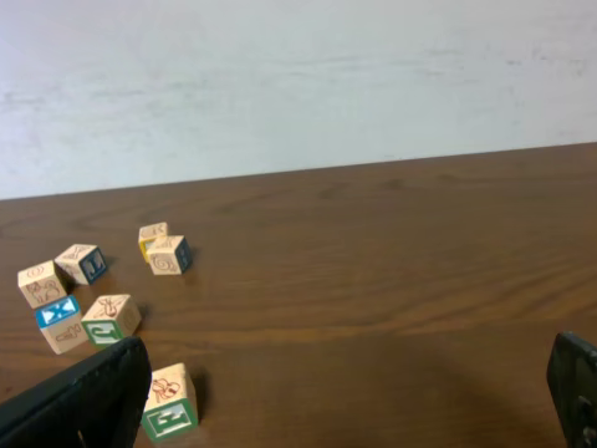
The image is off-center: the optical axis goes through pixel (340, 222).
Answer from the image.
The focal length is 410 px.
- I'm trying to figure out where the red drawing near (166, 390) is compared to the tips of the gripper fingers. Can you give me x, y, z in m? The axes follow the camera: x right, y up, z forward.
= (-0.111, -0.072, 0.161)
